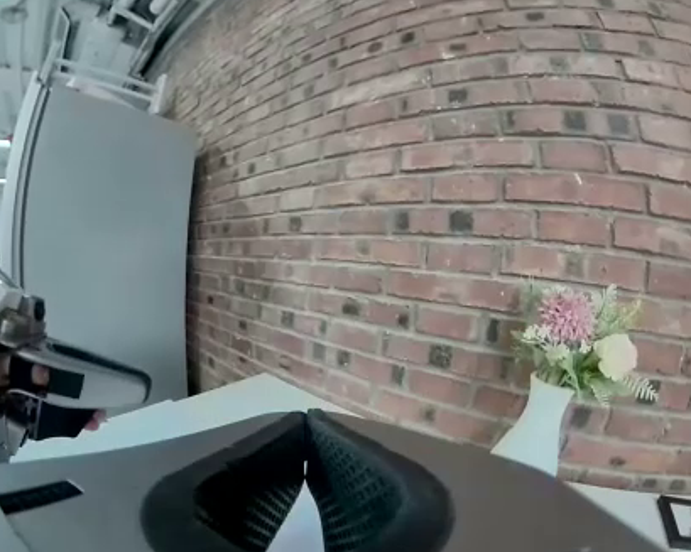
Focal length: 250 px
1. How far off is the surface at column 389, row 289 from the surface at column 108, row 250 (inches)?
30.1
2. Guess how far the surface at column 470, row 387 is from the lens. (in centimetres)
42.0
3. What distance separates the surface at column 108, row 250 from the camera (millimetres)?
550
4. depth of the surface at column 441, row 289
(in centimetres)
45.0
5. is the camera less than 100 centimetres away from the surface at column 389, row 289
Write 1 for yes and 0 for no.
1
